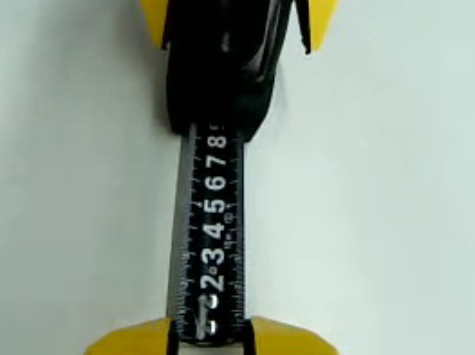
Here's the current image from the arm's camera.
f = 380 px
Input: Planning a pinch grasp: is the black numbered blade @ 212,263 narrower than the 38 mm finger gap?
Output: yes
Input: Work out how far the black numbered blade @ 212,263 is from the camera's viewpoint. Answer in millimetres. Digits only.
Output: 127
